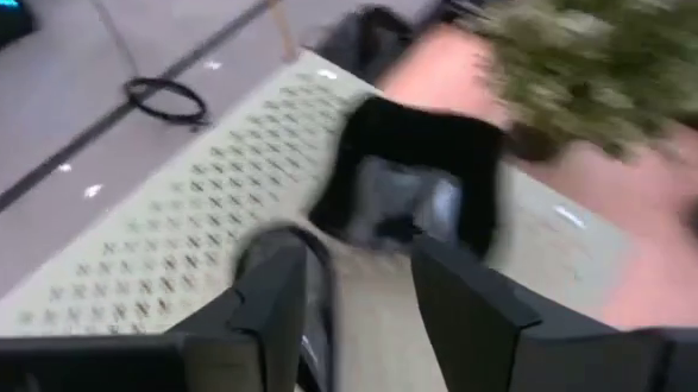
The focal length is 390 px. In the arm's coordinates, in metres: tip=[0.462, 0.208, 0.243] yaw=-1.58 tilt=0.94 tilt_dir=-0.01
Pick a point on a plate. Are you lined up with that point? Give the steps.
Plate: at (387, 193)
Going straight down, the gripper lands at: (343, 327)
Offset right in the image ≈ 0.024 m
Offset up in the image ≈ 0.067 m
Image right, in the arm's axes = (cos(yaw), sin(yaw)) = (cos(-1.58), sin(-1.58)) = (-0.009, -1.000)
Image up, in the arm's axes = (-sin(yaw), cos(yaw)) = (1.000, -0.009)
Move = offset right · image right + offset up · image up = 0.024 · (-0.009, -1.000) + 0.067 · (1.000, -0.009) = (0.067, -0.025) m
Goal = tip + move = (0.462, 0.208) + (0.067, -0.025) = (0.529, 0.183) m
Length of the move = √(0.067² + (-0.025)²) = 0.072 m
Lined up (within 0.02 m)? 0.072 ≥ 0.02, so no
